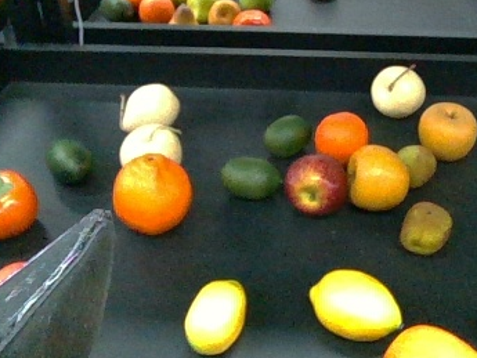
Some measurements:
Input: If a scanner bar swept this photo starting at its right side, which would it pass over later, the lemon or the longer yellow fruit seen at column 214, row 314? Answer in JSON.
Output: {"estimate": "the longer yellow fruit"}
Input: Suppose someone rolled the lemon directly at the longer yellow fruit seen at column 214, row 314. Would it head toward the right or left of the photo? Answer in JSON.
Output: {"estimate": "left"}
